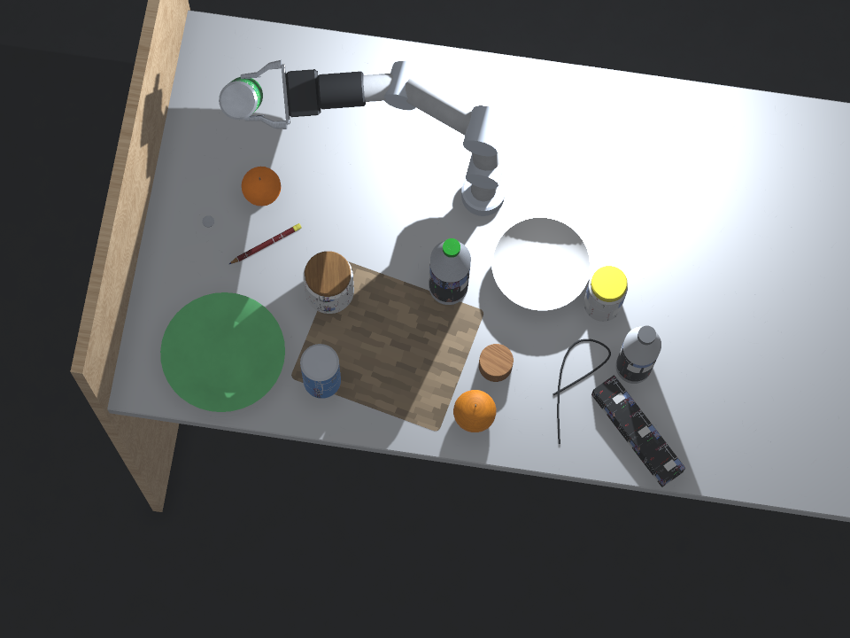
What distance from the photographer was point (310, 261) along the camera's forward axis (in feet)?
11.098

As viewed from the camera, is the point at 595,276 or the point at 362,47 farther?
the point at 362,47

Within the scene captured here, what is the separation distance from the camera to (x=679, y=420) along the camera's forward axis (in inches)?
134.54

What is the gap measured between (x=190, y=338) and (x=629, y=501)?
1221 millimetres

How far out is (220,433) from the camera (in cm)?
427.0

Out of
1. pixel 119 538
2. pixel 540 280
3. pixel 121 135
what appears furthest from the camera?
pixel 119 538

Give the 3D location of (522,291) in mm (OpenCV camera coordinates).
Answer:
(174, -48, 3476)

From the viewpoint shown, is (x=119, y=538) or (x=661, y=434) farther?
(x=119, y=538)

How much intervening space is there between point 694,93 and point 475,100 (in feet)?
1.332

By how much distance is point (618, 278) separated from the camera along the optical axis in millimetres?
3363

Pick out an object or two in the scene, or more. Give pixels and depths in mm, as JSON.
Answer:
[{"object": "plate", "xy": [222, 352], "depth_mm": 3439}, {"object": "box", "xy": [637, 431], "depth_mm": 3372}]

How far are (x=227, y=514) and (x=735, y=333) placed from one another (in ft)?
4.248

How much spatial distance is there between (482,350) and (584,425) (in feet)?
0.726

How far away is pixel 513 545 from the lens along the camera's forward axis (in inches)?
165.57

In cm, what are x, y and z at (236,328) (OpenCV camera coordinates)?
(-33.3, 1.6, 345.2)

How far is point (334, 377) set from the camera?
332.8 cm

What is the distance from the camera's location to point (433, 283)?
3.401 metres

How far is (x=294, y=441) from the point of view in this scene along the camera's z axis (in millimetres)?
4267
